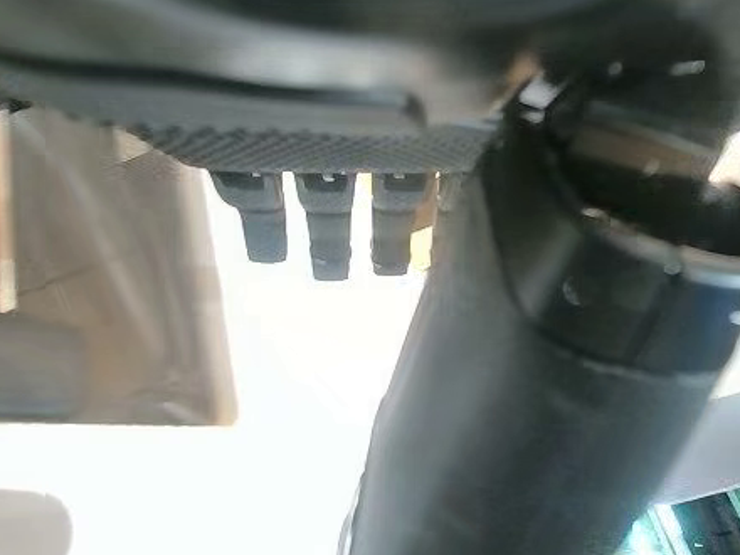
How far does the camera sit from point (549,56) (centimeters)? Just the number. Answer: 5.1
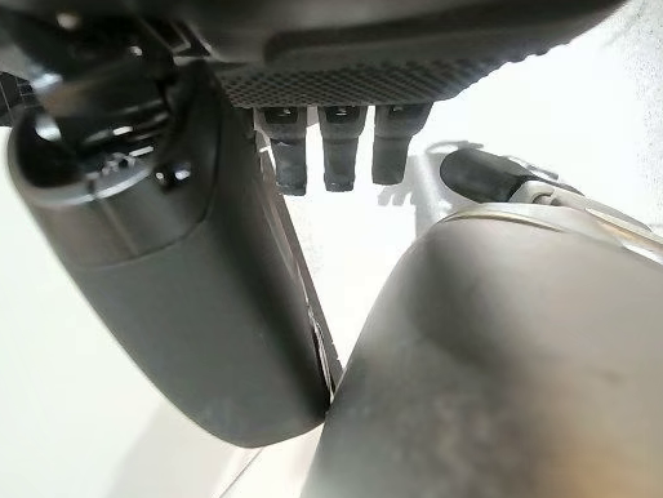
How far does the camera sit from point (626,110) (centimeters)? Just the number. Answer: 56.9
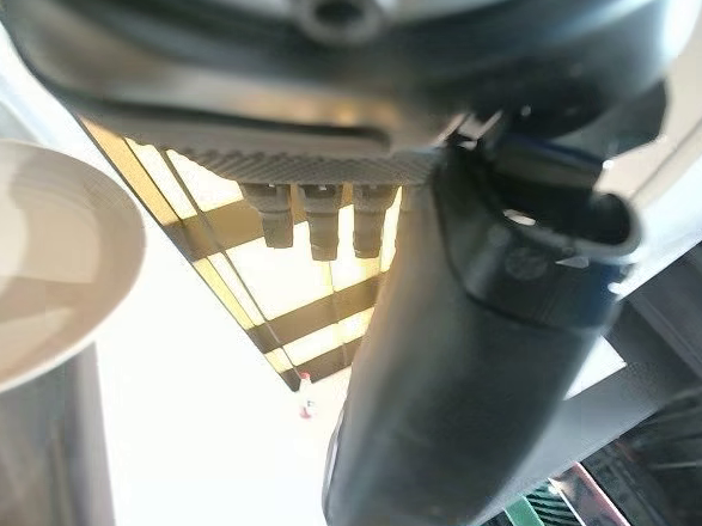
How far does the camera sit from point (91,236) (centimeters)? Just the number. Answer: 26.4
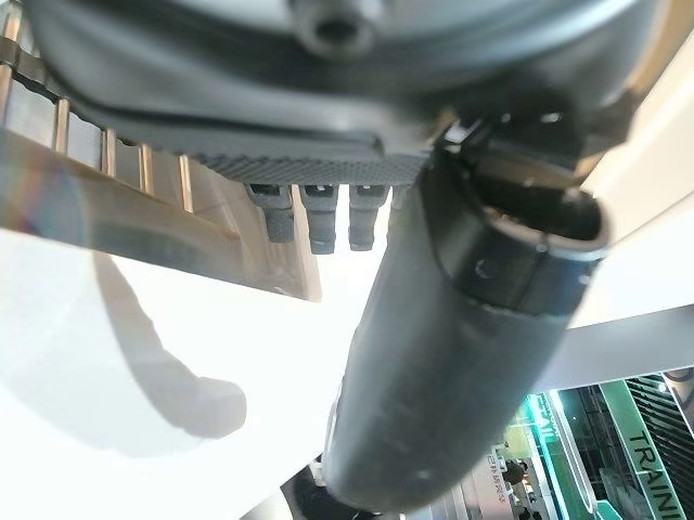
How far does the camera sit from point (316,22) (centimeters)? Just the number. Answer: 4.1
